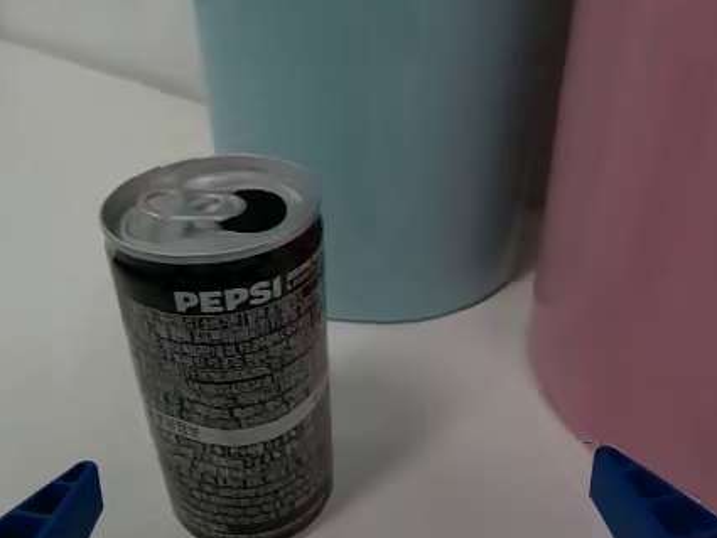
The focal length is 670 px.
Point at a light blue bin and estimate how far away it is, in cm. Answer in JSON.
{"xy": [368, 10], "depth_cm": 21.3}
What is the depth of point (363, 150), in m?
0.243
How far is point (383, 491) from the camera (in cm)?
21.2
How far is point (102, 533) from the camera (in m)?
0.200
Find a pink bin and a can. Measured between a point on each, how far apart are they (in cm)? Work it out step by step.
Pink bin: pixel (670, 80), depth ≈ 15.7 cm
Can: pixel (235, 375), depth ≈ 15.6 cm
Difference in the image plane ≈ 12.5 cm
Depth difference = 15.7 − 15.6 = 0.1 cm
Total distance = √(difference in the image plane² + depth difference²) = √(12.5² + 0.1²) = 12.5 cm
